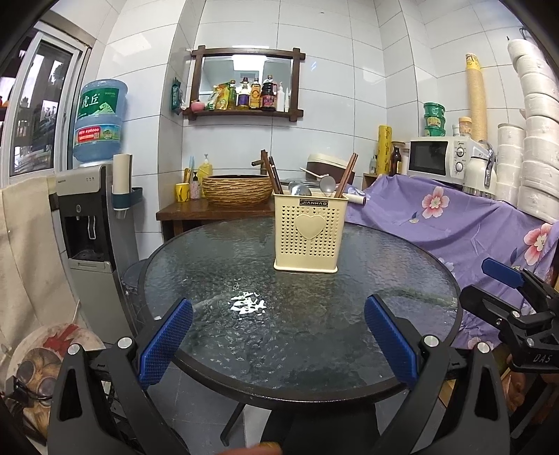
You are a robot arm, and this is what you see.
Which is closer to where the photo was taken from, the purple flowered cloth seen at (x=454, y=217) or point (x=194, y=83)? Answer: The purple flowered cloth seen at (x=454, y=217), I think.
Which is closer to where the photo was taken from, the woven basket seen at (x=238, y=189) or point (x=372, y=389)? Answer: Point (x=372, y=389), I think.
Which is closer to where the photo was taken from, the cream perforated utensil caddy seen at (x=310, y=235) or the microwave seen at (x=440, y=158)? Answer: The cream perforated utensil caddy, I think.
